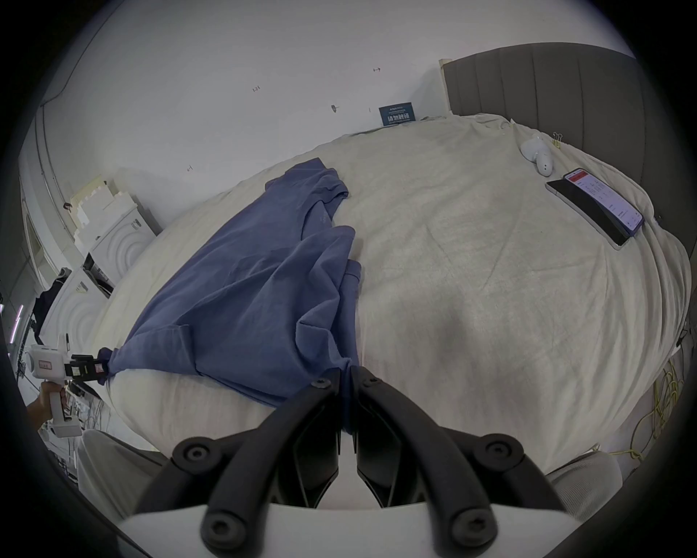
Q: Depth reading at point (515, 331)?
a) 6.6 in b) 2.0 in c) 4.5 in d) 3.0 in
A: c
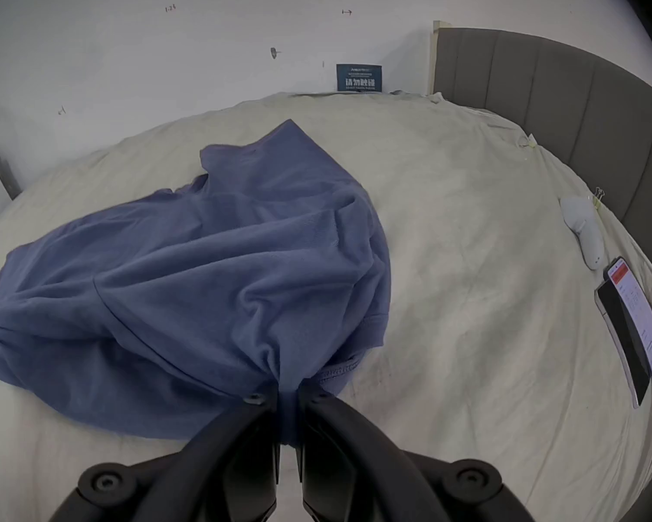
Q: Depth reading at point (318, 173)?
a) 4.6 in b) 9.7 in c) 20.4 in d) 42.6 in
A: b
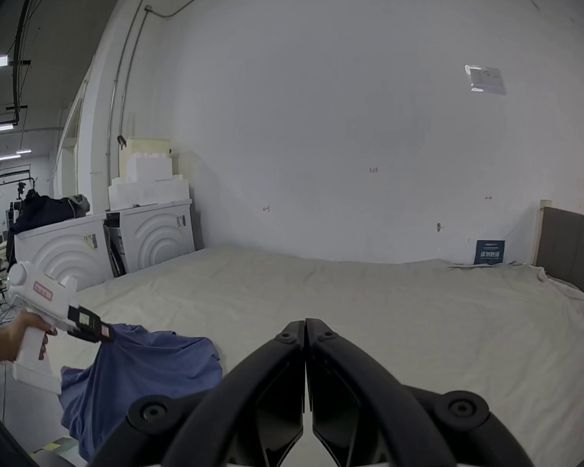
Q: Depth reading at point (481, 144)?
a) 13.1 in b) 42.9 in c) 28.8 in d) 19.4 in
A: c
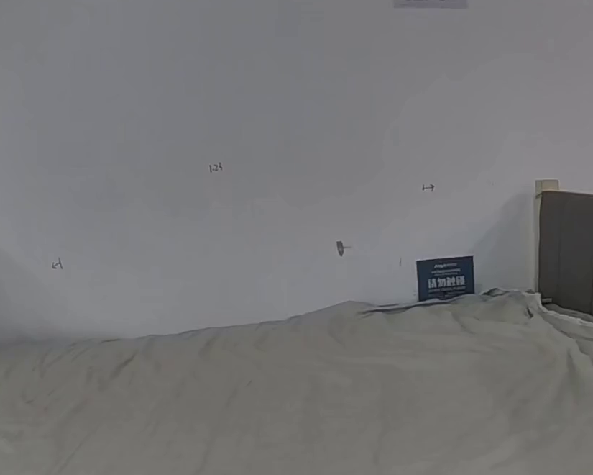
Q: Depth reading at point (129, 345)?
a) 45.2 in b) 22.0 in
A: a
